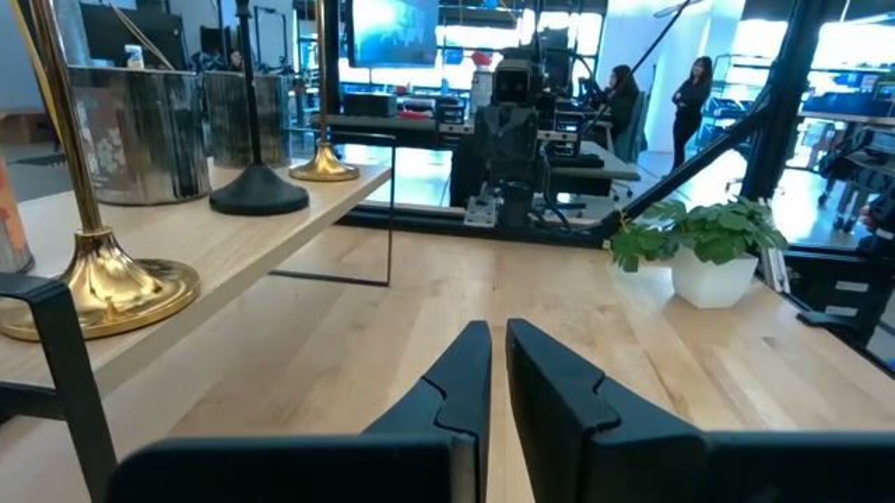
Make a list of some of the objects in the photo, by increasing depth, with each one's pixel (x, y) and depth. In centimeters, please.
- gold lamp base: [113, 292], 16.9 cm
- silver metal bucket: [16, 256], 20.0 cm
- wooden shelf: [230, 254], 24.3 cm
- silver metal bucket: [141, 137], 29.7 cm
- black lamp base: [258, 190], 31.6 cm
- gold lamp base: [325, 166], 42.7 cm
- silver metal bucket: [230, 144], 43.5 cm
- potted green plant: [708, 248], 50.6 cm
- monitor screen: [381, 32], 107.8 cm
- monitor screen: [106, 37], 359.3 cm

